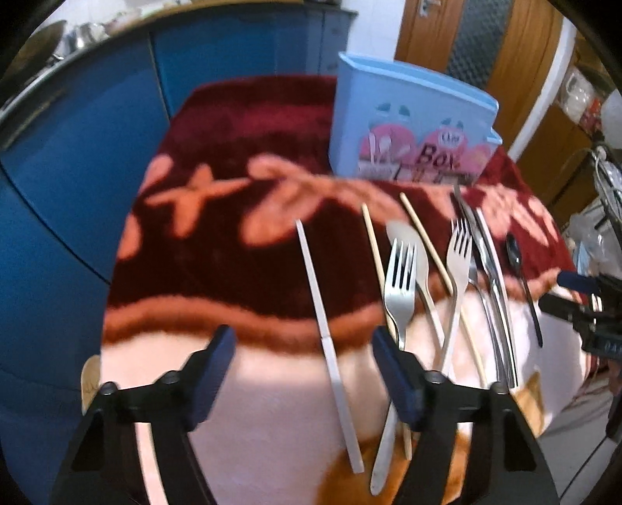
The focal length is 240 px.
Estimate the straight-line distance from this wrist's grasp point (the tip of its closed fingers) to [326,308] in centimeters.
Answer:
2.5

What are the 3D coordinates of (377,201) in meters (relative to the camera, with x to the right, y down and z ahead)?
(0.062, -0.056, 0.196)

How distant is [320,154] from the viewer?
0.24m

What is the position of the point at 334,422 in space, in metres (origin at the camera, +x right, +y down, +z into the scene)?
(0.017, 0.091, 0.118)

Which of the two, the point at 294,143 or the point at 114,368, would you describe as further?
the point at 294,143

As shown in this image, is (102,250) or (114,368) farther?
(102,250)

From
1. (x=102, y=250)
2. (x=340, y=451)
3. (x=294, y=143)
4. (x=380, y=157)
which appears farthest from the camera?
(x=102, y=250)

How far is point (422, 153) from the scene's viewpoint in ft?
0.61

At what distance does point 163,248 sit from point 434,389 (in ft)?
0.63

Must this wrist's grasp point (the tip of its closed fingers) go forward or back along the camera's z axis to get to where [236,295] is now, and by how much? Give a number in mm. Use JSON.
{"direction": "forward", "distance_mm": 21}

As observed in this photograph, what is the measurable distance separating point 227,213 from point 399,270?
13.7cm

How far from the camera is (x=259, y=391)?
12.5 centimetres

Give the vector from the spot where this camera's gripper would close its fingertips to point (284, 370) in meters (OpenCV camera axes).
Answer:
(-0.012, 0.026, 0.001)

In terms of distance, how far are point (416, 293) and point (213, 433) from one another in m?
0.16

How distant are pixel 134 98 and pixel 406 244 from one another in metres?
0.57

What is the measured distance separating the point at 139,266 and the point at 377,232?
189mm

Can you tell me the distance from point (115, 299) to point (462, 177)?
0.36 m

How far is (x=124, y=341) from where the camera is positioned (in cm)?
12.9

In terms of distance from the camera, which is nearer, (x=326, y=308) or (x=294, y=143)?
(x=326, y=308)

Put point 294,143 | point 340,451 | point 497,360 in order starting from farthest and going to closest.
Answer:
point 294,143 > point 497,360 > point 340,451

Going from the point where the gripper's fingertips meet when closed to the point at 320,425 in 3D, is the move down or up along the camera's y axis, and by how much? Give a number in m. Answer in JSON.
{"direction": "down", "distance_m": 0.057}

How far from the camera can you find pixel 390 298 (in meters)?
0.15

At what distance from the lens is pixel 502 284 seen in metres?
0.16

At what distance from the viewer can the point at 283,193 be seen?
0.635ft

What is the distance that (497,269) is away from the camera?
0.17m

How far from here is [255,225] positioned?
177 mm

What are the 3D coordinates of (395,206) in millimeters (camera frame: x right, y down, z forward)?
(78, -52, 195)
